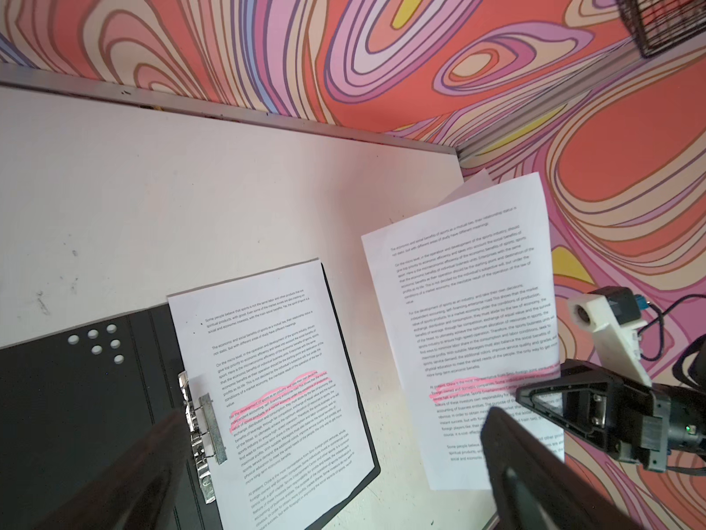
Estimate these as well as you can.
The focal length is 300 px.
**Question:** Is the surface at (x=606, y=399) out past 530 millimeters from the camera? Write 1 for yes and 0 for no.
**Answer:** 0

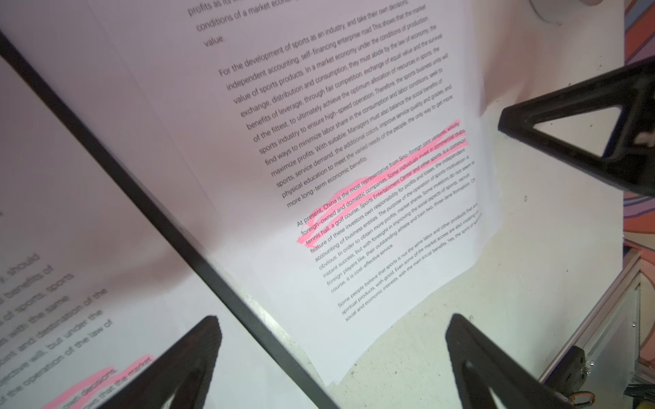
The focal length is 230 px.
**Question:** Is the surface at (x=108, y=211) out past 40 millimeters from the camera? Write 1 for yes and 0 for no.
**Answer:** 1

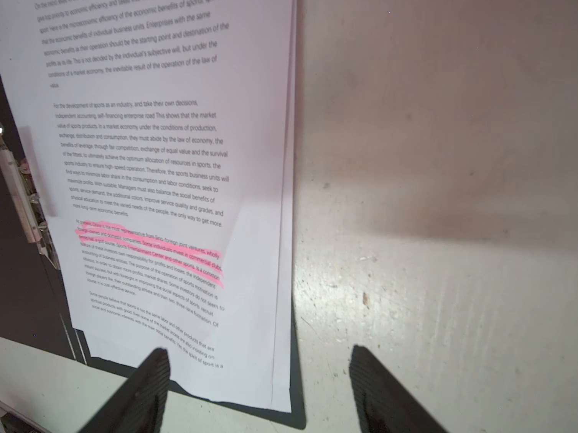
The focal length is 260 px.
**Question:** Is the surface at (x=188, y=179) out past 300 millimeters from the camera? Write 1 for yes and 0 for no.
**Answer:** 0

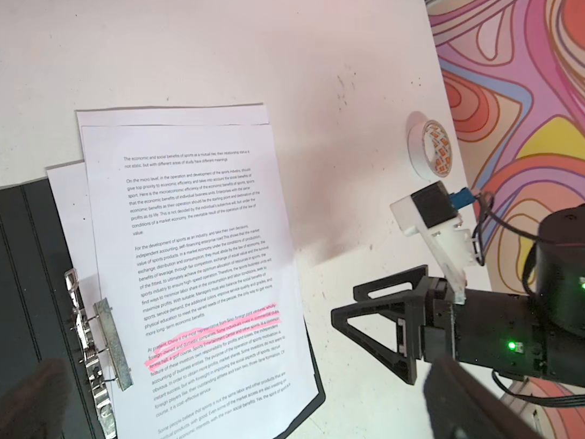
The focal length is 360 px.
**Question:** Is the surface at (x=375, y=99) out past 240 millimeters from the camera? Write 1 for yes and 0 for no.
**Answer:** 1

